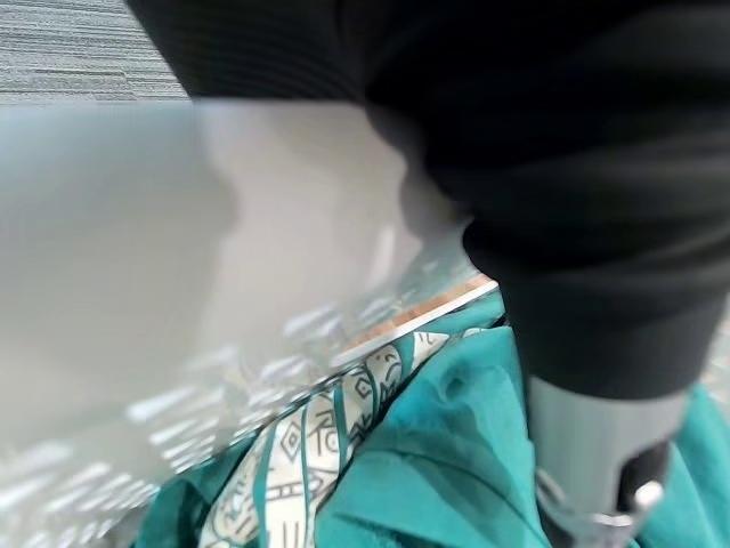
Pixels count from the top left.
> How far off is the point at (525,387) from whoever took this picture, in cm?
about 6.9 centimetres
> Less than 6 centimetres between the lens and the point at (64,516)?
no
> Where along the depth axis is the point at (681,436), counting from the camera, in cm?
about 14.5 centimetres
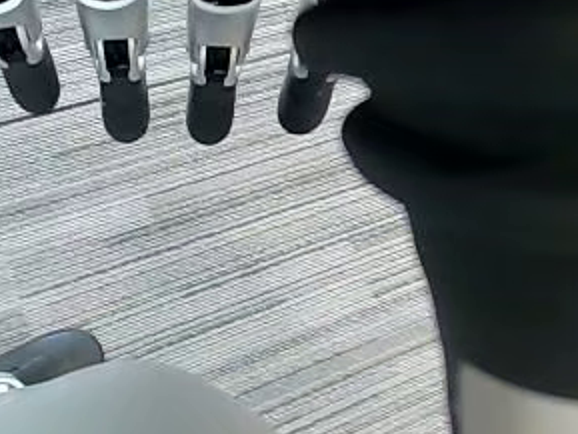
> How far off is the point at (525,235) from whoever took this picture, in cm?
about 5.5 centimetres
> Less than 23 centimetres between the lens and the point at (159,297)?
no
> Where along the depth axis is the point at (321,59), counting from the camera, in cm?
about 6.4 centimetres
